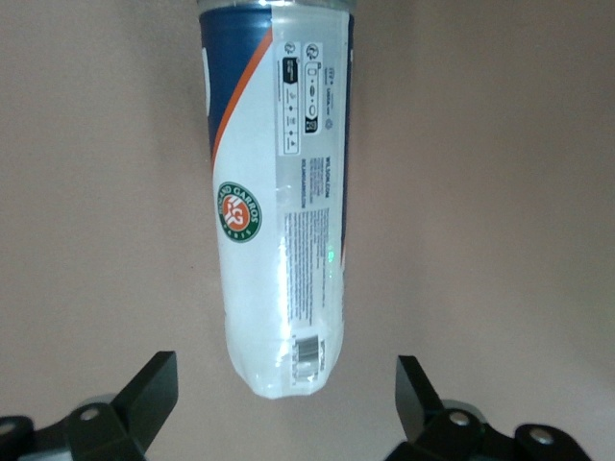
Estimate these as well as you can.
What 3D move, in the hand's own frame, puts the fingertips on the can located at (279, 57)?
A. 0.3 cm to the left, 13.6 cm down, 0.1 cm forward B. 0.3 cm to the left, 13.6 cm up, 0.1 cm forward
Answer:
B.
